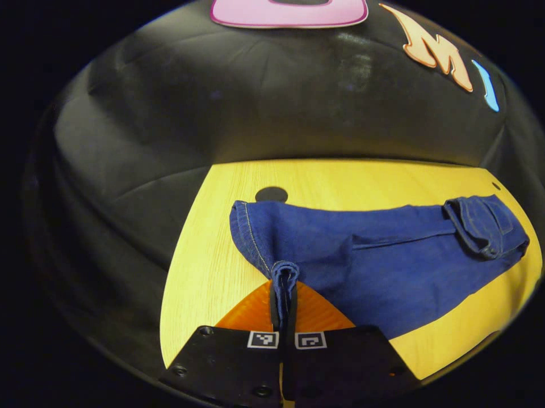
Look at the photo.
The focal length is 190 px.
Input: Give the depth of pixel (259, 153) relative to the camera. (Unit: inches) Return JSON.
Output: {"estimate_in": 15.1}
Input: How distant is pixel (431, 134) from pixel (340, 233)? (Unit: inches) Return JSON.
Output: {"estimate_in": 16.1}
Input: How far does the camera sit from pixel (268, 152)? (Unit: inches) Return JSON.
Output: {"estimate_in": 14.9}
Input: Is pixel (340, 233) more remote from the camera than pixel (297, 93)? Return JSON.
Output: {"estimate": false}
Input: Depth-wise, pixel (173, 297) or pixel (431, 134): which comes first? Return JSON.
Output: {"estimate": "pixel (173, 297)"}
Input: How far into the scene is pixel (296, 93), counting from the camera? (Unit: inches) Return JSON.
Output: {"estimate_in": 10.6}
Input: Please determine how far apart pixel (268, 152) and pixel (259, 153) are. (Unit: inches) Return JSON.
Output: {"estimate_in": 0.9}
